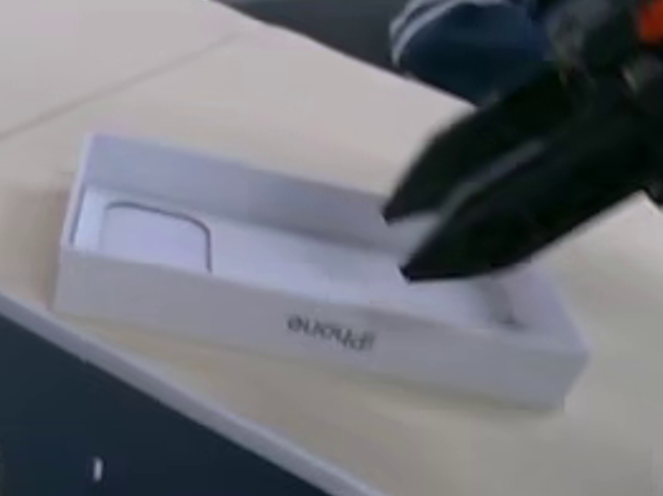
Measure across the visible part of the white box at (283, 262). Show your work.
Real size ~ 18.5 cm
Opposite edges: (68, 220), (570, 320)
Size in the image = sqrt((570 - 68)**2 + (320 - 220)**2) = 512 px
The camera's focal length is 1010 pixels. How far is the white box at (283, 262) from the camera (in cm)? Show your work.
Distance from the camera = focal length * real size / size in the image = 1010 * 18.5 / 512 = 36.5 cm
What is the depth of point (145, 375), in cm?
27.3
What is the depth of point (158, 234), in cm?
37.4
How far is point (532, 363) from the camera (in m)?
0.34
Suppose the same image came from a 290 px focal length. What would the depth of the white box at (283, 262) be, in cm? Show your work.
Distance from the camera = focal length * real size / size in the image = 290 * 18.5 / 512 = 10.5 cm
